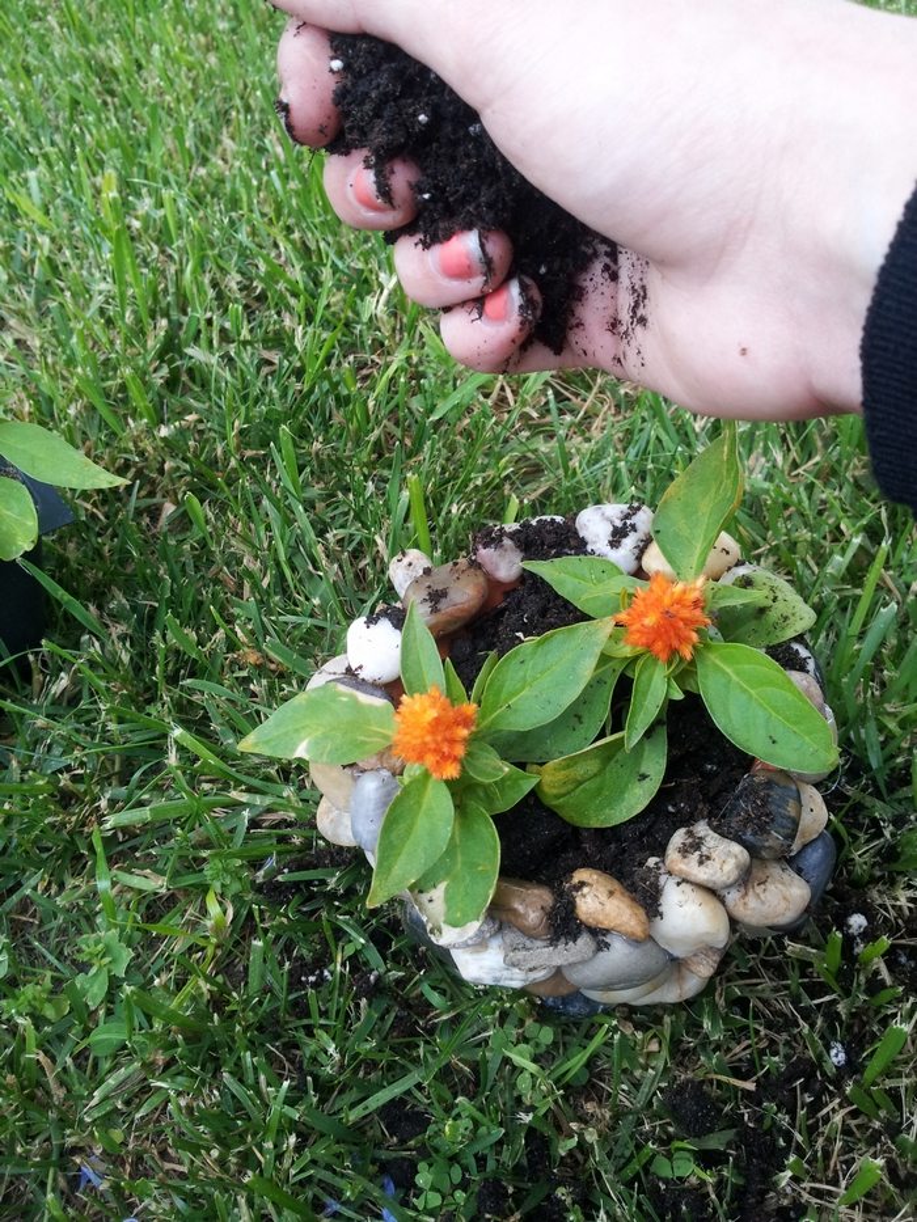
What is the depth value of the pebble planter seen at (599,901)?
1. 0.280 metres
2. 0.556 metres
2.
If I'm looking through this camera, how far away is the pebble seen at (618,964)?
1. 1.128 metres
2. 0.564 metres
2.
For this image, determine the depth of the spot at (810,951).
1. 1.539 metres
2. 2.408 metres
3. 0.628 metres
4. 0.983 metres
3.
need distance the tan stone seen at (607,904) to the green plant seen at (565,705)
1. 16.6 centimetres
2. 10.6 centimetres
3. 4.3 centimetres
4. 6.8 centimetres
4.
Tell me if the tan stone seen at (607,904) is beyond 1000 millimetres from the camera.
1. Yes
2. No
2.
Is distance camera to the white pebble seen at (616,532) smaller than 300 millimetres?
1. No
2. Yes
1.
